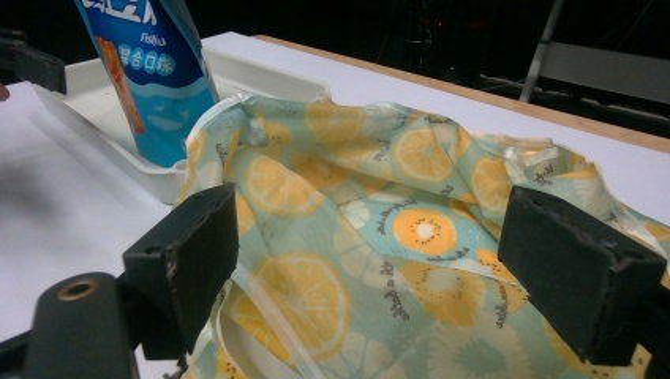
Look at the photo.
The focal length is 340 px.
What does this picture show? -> A pale green bag printed with fruit slices sits between two black gripper fingers on a white table, with a blue packet in a white tray behind it.
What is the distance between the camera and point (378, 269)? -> 14.8cm.
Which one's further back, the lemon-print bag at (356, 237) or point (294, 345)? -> The lemon-print bag at (356, 237).
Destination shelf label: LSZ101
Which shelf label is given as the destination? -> The destination shelf label is LSZ101.
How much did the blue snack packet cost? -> The photo can't show what the packet cost, so I can't tell.
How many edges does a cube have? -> A cube has 12 edges.
